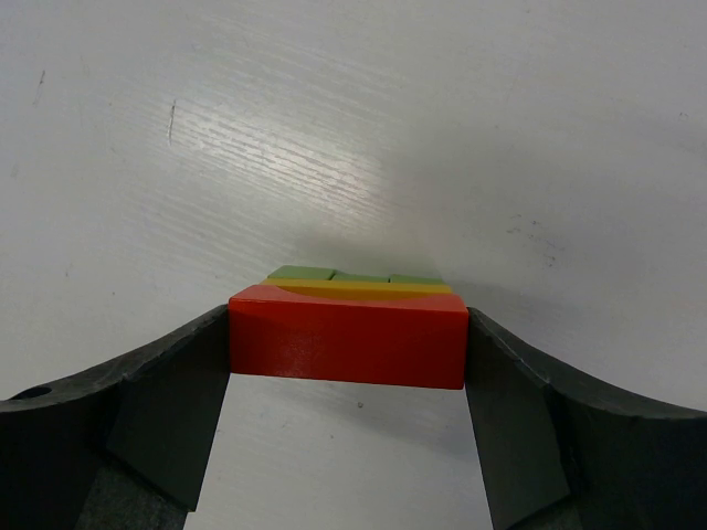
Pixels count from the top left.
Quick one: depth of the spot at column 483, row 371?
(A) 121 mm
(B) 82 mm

(A) 121 mm

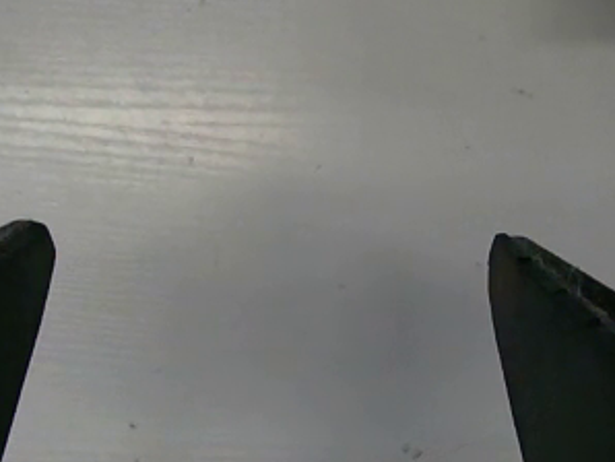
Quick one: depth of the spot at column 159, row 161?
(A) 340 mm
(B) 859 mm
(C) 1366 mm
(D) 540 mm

(A) 340 mm

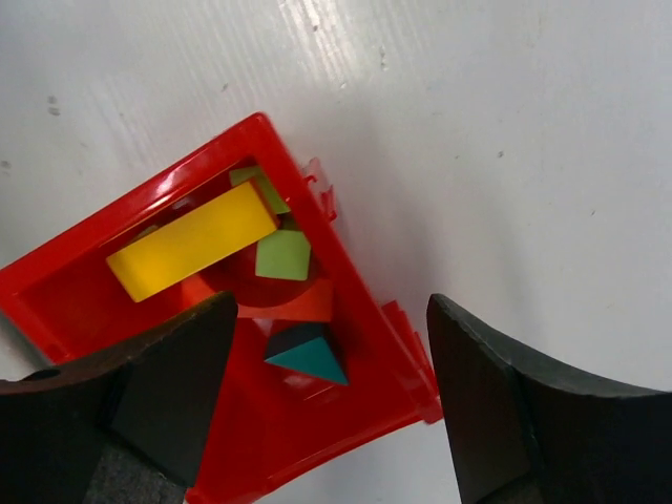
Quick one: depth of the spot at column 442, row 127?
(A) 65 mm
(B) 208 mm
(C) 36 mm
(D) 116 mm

(B) 208 mm

